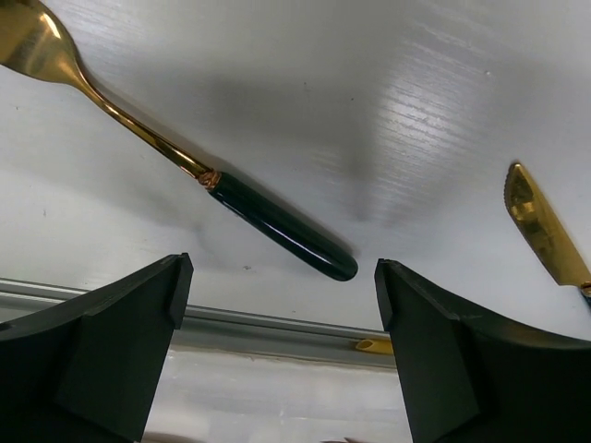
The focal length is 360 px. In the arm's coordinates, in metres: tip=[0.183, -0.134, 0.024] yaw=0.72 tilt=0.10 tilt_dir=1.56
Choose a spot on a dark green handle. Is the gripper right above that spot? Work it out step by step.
Dark green handle: at (307, 244)
Going straight down, the gripper lands at: (280, 249)
Gap right in the picture: about 0.011 m
Gap up in the picture: about 0.001 m
Picture right, in the arm's axes = (cos(yaw), sin(yaw)) = (cos(0.72), sin(0.72)) = (0.752, 0.659)
Picture up, in the arm's axes = (-sin(yaw), cos(yaw)) = (-0.659, 0.752)
Move = gap right * picture right + gap up * picture up = 0.011 * (0.752, 0.659) + 0.001 * (-0.659, 0.752) = (0.008, 0.008) m
New position = tip + move = (0.183, -0.134) + (0.008, 0.008) = (0.191, -0.126) m
Length of the move = sqrt(0.008^2 + 0.008^2) = 0.011 m
Lined up (within 0.02 m)? 0.011 < 0.02, so yes
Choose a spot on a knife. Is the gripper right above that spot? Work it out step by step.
Knife: at (538, 223)
Going straight down, the gripper lands at: (280, 249)
Gap right in the picture: about 0.116 m
Gap up in the picture: about 0.003 m
Picture right, in the arm's axes = (cos(yaw), sin(yaw)) = (cos(0.72), sin(0.72)) = (0.752, 0.659)
Picture up, in the arm's axes = (-sin(yaw), cos(yaw)) = (-0.659, 0.752)
Move = gap right * picture right + gap up * picture up = 0.116 * (0.752, 0.659) + 0.003 * (-0.659, 0.752) = (0.085, 0.079) m
New position = tip + move = (0.183, -0.134) + (0.085, 0.079) = (0.268, -0.055) m
Length of the move = sqrt(0.085^2 + 0.079^2) = 0.116 m
Lined up (within 0.02 m)? 0.116 >= 0.02, so no
